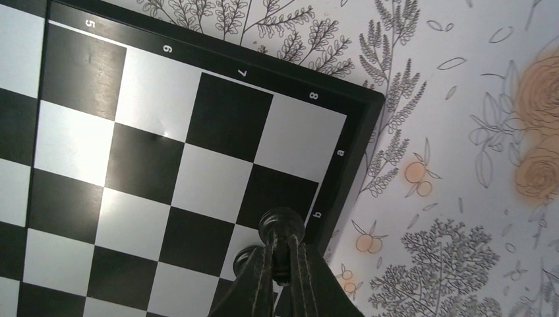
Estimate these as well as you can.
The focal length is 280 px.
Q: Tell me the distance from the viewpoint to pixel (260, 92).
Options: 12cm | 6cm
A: 12cm
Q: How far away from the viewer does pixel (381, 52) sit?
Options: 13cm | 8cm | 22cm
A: 13cm
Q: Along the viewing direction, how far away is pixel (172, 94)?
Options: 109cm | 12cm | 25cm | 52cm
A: 12cm
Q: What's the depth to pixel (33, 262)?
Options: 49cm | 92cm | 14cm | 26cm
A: 14cm
